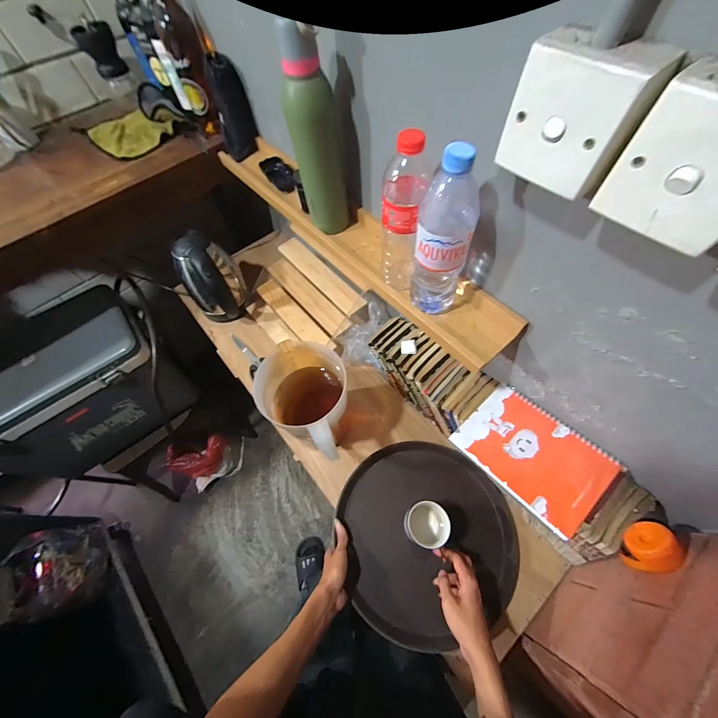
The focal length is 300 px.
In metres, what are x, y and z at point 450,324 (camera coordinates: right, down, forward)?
(0.141, -0.053, 0.469)

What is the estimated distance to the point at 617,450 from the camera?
461 mm

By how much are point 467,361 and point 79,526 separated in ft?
4.521

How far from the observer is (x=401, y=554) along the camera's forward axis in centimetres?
58.1

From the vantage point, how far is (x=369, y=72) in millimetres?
387

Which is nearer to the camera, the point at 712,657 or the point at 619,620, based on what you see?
the point at 712,657

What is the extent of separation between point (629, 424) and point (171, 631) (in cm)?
146.7

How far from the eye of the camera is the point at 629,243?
0.284 meters

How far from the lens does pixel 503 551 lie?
22.12 inches

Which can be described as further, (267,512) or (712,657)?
(267,512)

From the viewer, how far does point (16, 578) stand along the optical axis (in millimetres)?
866

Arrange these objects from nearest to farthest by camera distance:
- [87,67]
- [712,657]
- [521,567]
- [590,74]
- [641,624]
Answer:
[590,74]
[712,657]
[641,624]
[521,567]
[87,67]

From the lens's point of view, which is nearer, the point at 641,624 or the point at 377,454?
the point at 641,624

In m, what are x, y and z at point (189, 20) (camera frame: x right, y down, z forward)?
(-0.319, -0.636, 0.573)

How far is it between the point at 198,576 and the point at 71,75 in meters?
1.556

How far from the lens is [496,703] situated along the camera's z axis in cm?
36.3

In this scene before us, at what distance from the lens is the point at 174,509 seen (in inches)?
49.26

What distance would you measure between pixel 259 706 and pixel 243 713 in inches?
0.67

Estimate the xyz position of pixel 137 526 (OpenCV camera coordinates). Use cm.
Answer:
(-90.3, 68.5, 124.2)

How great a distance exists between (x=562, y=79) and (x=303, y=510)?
54.29 inches

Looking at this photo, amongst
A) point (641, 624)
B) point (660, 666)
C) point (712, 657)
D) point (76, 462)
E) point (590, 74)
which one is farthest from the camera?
point (76, 462)

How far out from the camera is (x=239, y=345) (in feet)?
2.701

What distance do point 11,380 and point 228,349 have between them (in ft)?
1.695
